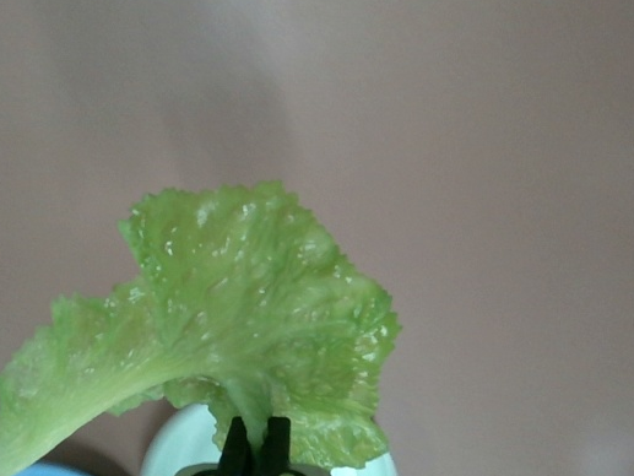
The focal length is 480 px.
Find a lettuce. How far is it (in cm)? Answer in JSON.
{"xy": [245, 318], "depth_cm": 14.1}
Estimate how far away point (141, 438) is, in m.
0.38
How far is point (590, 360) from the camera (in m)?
0.39
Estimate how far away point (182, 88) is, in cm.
32.8
